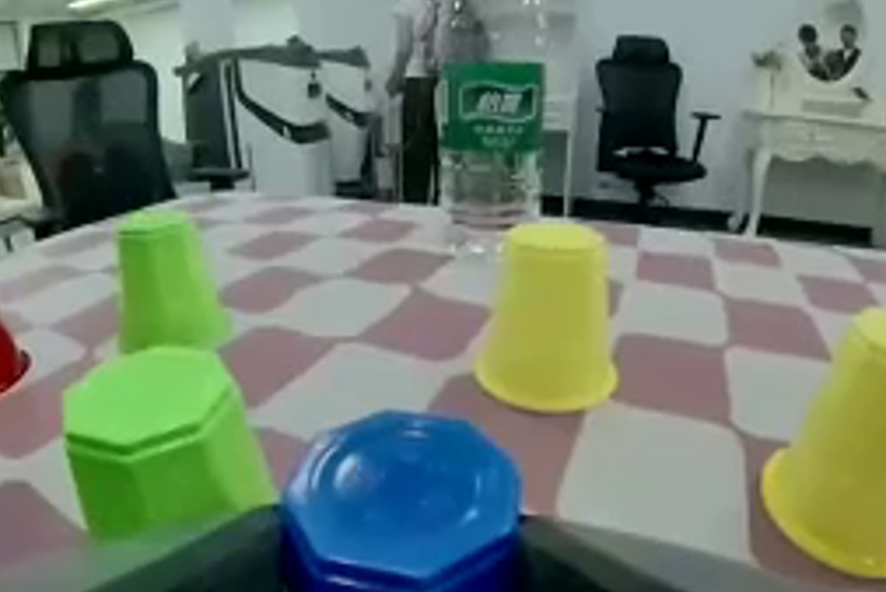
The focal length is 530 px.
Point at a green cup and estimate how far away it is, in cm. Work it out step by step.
Location: (169, 303)
Edge pixels: (122, 282), (209, 279)
Apparent size = √((209 − 122)² + (282 − 279)²) = 87 px
Physical size ≈ 5.1 cm
Distance = focal length × physical size ÷ apparent size = 530 × 5.1 ÷ 87 = 31.1 cm
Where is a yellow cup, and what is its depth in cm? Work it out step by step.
Location: (541, 359)
Edge pixels: (495, 317), (607, 317)
Apparent size = 607 − 495 = 112 px
Physical size ≈ 5.3 cm
Distance = focal length × physical size ÷ apparent size = 530 × 5.3 ÷ 112 = 25.1 cm
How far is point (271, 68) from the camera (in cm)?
245.7
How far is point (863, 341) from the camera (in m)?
0.141
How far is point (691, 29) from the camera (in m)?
2.716
